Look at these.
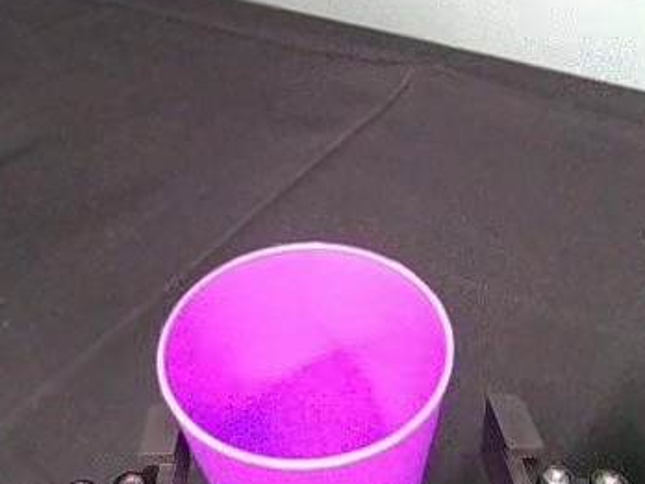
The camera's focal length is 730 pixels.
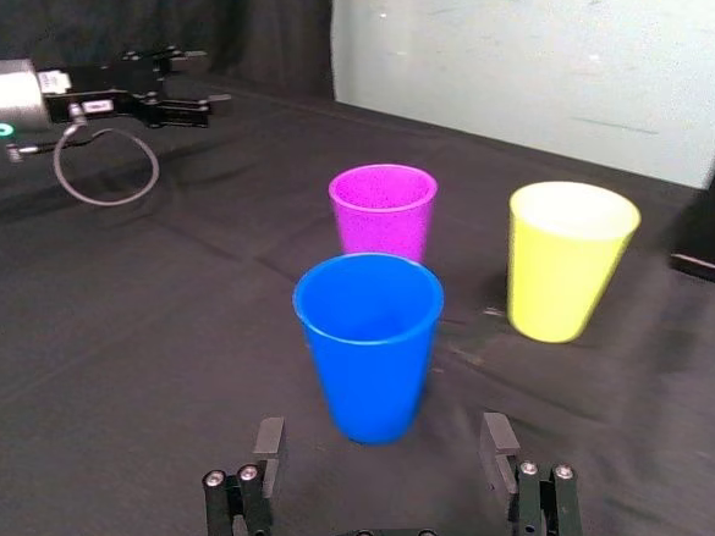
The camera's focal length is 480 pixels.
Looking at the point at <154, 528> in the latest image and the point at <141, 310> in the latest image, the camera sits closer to the point at <154, 528> in the latest image.
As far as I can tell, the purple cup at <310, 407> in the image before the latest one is 0.211 metres from the camera.
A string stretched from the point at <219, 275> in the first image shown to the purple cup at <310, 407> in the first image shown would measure 0.056 metres.
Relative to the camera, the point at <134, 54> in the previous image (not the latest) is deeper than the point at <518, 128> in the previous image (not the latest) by 0.094 metres.
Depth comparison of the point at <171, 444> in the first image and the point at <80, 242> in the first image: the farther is the point at <80, 242> in the first image.
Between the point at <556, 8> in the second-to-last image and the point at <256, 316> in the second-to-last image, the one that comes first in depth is the point at <256, 316> in the second-to-last image.
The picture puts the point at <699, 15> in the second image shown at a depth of 0.595 metres.
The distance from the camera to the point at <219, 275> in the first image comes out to 0.177 metres.
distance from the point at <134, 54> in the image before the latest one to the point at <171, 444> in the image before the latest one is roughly 0.359 metres
